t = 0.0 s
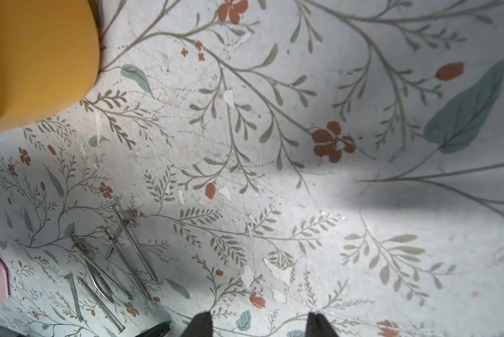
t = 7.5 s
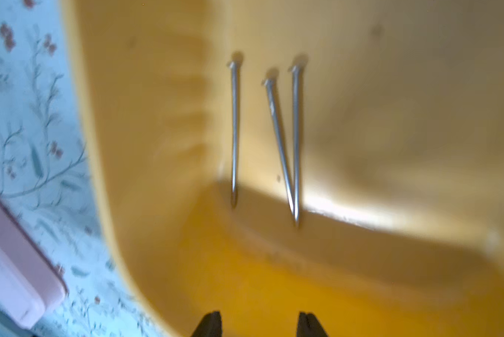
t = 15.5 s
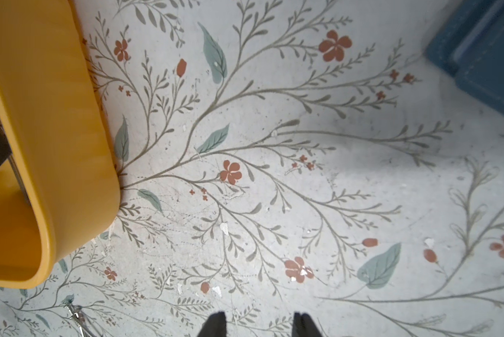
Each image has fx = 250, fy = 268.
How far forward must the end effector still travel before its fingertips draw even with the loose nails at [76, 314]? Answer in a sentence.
The forward distance from the fingertips along the tool axis to the loose nails at [76, 314] is 11.7 cm.

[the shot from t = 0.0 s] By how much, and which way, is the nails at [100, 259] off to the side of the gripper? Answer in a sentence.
Lining my fingers up with the nails at [100, 259] takes a sideways move of 15.9 cm left.

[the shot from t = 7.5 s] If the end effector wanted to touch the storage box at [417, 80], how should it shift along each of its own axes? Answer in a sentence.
My fingers reach the storage box at [417, 80] once I move 5.8 cm right, 7.8 cm up and 3.9 cm forward.

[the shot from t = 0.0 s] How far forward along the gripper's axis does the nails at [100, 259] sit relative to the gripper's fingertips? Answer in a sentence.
Along where the gripper points, the separation between its tips and the nails at [100, 259] is 12.2 cm.

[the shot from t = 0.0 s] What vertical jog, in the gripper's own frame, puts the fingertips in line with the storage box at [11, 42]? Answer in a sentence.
The vertical component of the storage box at [11, 42]'s offset from the gripper axis, in the wrist image, is 9.0 cm up.

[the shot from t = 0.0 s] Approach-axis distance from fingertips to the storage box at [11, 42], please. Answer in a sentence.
The forward offset of the storage box at [11, 42] from the gripper's fingertips along the gripper's pointing direction is 6.0 cm.

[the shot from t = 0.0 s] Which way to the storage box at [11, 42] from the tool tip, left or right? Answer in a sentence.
Relative to the gripper, the storage box at [11, 42] is on the left.

